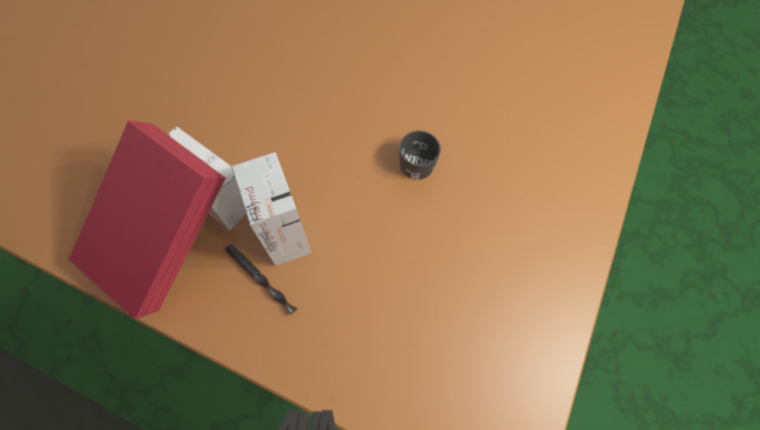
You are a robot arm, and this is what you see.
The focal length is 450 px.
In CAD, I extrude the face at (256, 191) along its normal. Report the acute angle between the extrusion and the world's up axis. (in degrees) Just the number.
0
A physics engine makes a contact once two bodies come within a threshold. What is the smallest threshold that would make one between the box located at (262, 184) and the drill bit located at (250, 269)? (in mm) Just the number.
14
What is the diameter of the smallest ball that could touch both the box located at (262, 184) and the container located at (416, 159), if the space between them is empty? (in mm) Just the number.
115
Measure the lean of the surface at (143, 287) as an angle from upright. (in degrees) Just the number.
56
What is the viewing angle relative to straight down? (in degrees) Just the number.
24
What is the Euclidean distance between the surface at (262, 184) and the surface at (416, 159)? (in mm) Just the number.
186
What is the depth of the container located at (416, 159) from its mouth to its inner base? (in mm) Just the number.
28
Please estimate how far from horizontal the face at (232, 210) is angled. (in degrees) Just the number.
90
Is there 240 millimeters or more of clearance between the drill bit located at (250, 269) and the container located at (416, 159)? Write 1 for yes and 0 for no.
0
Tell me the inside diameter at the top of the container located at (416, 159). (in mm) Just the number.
38
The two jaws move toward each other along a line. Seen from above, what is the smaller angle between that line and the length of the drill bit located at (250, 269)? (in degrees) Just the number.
43
